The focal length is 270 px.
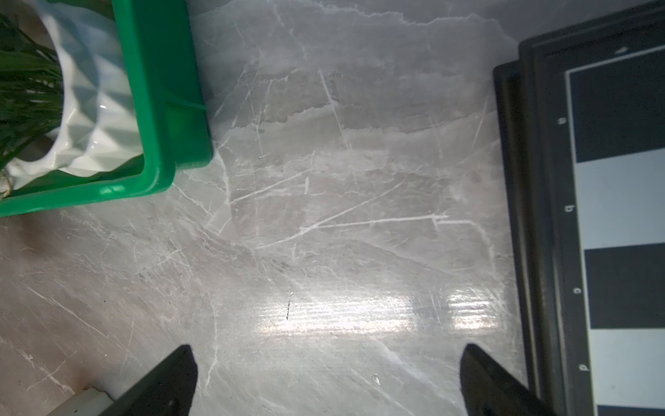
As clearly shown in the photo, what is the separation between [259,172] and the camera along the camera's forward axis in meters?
0.199

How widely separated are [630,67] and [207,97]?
0.764 feet

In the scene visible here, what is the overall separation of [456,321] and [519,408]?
0.381ft

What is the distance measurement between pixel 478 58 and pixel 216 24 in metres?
0.174

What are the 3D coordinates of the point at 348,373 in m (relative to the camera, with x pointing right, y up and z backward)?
(0.012, -0.119, -0.206)

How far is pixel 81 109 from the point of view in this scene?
0.130 metres

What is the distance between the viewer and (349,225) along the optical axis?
0.187 meters

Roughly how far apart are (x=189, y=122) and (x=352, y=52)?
11.6 cm

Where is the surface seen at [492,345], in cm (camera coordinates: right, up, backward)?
(10.2, -8.2, -17.4)

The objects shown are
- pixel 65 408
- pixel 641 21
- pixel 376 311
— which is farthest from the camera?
pixel 65 408

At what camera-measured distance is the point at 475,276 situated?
170 mm

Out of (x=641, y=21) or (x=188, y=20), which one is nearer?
(x=641, y=21)

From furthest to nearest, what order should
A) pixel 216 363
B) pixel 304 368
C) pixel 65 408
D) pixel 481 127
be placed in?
pixel 65 408
pixel 216 363
pixel 304 368
pixel 481 127

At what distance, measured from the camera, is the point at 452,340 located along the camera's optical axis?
180 mm

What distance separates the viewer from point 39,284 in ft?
0.969

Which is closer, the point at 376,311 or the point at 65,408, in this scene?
the point at 376,311

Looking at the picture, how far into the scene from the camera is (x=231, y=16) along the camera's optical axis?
0.607ft

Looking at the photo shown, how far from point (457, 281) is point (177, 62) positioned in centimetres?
22.7

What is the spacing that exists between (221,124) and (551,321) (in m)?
0.229

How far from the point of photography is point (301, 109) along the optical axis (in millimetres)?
183

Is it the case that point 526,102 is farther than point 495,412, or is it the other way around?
point 526,102

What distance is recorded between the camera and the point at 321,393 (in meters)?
0.216

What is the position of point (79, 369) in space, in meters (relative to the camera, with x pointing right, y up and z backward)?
(-0.289, -0.172, -0.300)
